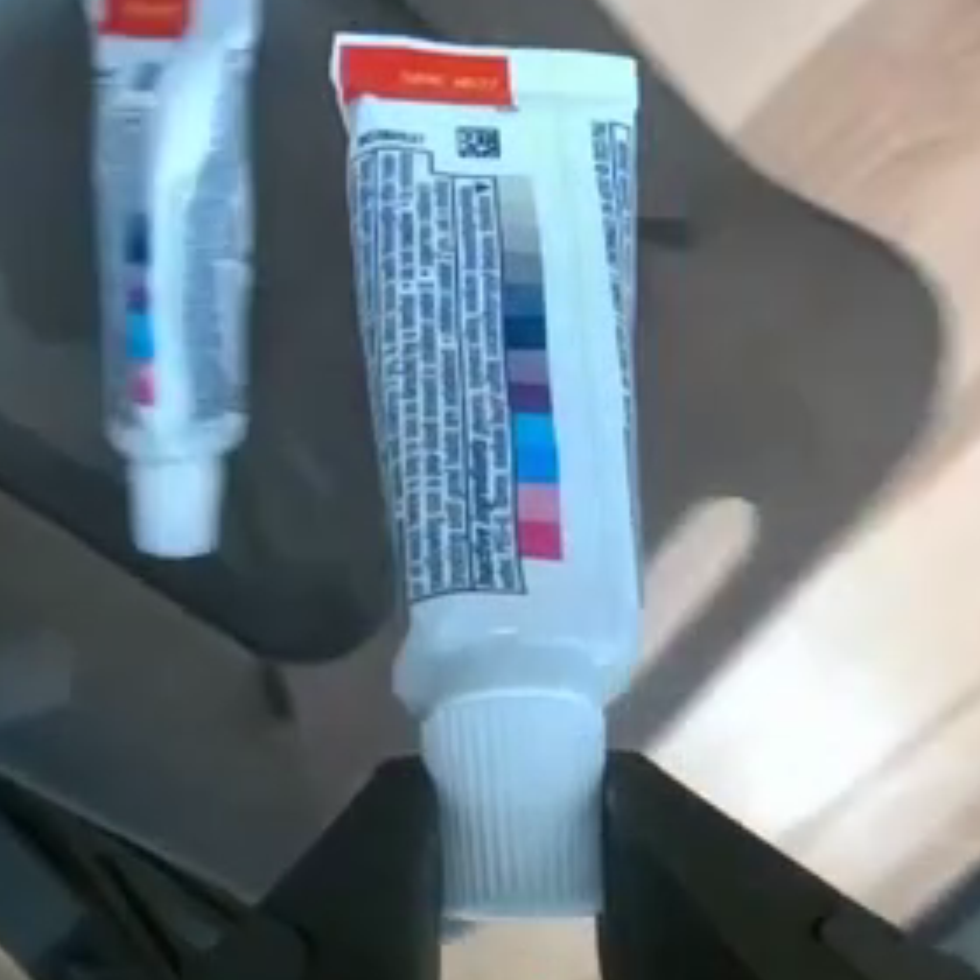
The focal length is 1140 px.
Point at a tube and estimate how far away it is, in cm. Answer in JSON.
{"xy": [484, 323], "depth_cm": 12.7}
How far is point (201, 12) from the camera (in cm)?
17.7
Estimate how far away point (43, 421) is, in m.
0.225
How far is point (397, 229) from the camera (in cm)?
13.1
